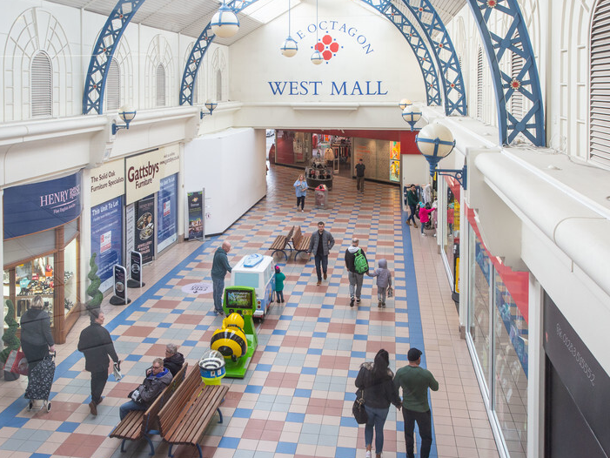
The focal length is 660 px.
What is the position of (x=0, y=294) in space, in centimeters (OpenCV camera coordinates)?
(-438, 94, 940)

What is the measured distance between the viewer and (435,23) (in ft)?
50.7

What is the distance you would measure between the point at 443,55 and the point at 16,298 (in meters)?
13.9

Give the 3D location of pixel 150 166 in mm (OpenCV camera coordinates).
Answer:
(-3805, -1528, 16190)

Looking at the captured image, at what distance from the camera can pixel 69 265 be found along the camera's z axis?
11817 millimetres

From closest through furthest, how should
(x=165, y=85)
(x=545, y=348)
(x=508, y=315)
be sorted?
1. (x=545, y=348)
2. (x=508, y=315)
3. (x=165, y=85)

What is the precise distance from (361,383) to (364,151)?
26.2m

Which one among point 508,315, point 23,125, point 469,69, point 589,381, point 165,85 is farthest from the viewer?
point 165,85

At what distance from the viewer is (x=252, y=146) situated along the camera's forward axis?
2453 cm

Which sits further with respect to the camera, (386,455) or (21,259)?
(21,259)

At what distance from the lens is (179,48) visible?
60.5 feet

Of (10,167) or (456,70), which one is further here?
(456,70)

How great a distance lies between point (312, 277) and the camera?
15355 mm

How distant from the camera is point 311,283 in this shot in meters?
14.8

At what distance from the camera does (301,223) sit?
71.2ft

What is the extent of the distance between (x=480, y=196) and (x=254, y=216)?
1740 cm

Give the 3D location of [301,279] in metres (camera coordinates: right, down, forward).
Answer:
(-0.08, 1.15, 15.21)

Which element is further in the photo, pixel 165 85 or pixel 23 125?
pixel 165 85

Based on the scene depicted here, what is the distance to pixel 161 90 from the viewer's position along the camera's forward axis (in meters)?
17.2

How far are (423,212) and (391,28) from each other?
7.46 metres

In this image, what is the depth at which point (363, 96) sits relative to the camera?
79.6ft

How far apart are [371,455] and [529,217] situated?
4.60 metres

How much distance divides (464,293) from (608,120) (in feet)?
23.0
